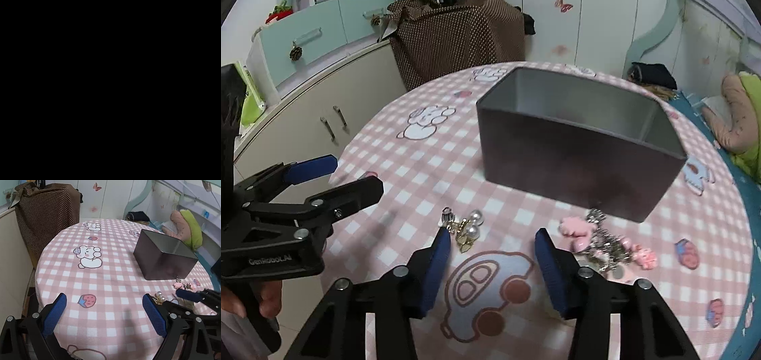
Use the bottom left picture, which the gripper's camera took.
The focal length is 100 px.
The round table @ <87, 275> is at a depth of 177 mm.
The surface at <172, 209> appears at a camera distance of 1512 mm.
The surface at <134, 265> has a depth from the camera of 221 mm.
Out of the surface at <118, 249> and the surface at <171, 279>, closest to the camera is the surface at <171, 279>.
The depth of the surface at <187, 224> is 1067 mm.
Looking through the camera, the surface at <134, 252> is about 248 mm away.
Seen from the camera, the surface at <104, 323> lies at a depth of 122 mm.
